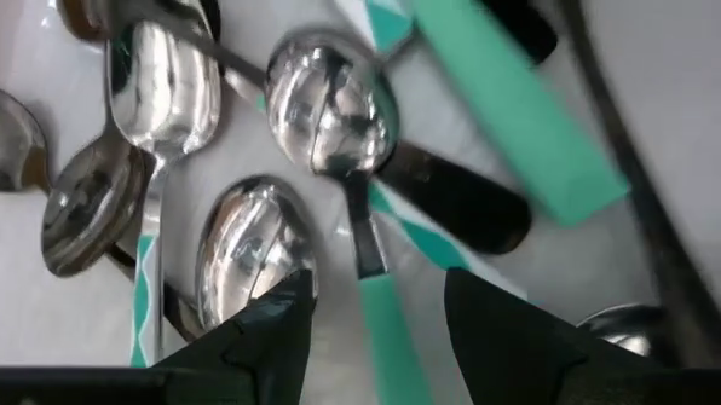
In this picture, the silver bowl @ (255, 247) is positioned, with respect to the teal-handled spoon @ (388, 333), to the left.
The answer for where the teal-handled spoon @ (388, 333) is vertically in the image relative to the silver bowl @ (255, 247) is down.
